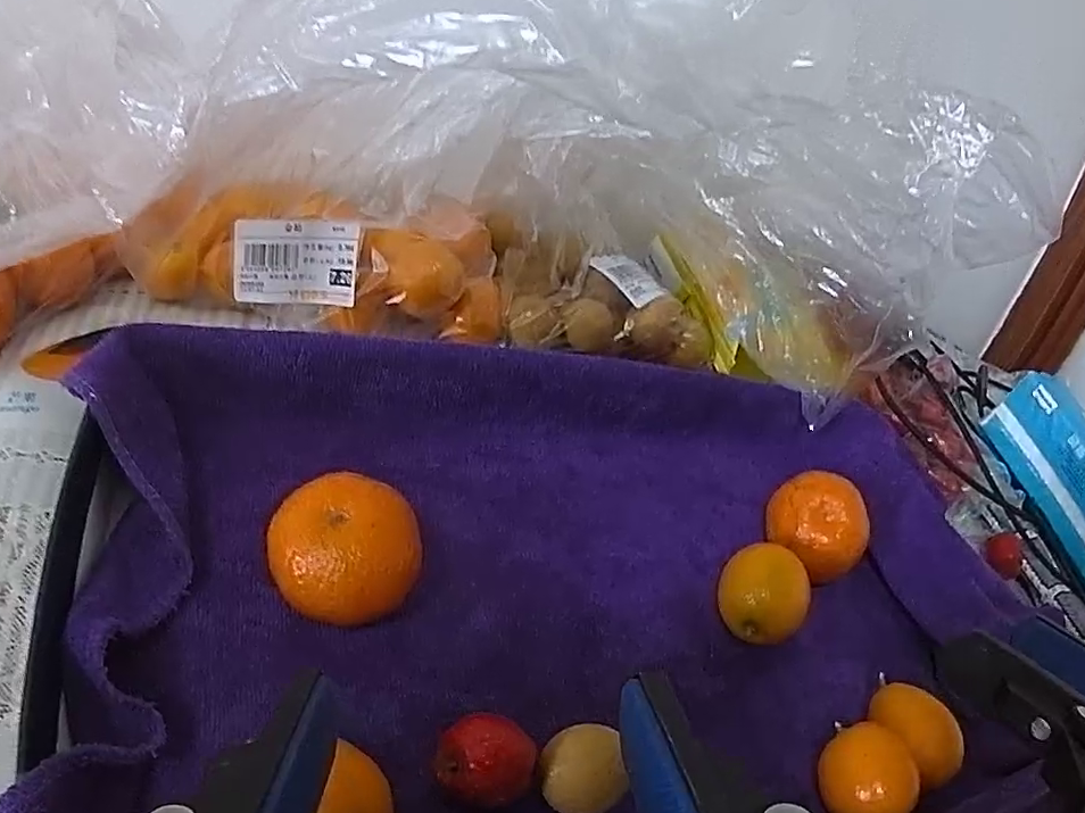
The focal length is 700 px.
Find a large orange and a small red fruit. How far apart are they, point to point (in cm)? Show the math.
Large orange: pixel (341, 537), depth ~ 17.9 cm
Small red fruit: pixel (487, 753), depth ~ 15.8 cm
Offset in the image plane ~ 6.3 cm
Depth offset = 17.9 - 15.8 = 2.1 cm
Total distance = sqrt(offset in the image plane**2 + depth offset**2) = sqrt(6.3**2 + 2.1**2) = 6.6 cm
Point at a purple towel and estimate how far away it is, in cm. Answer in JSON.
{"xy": [581, 496], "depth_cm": 25.9}
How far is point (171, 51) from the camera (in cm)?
14.8
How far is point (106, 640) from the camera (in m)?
0.144
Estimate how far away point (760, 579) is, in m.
0.218
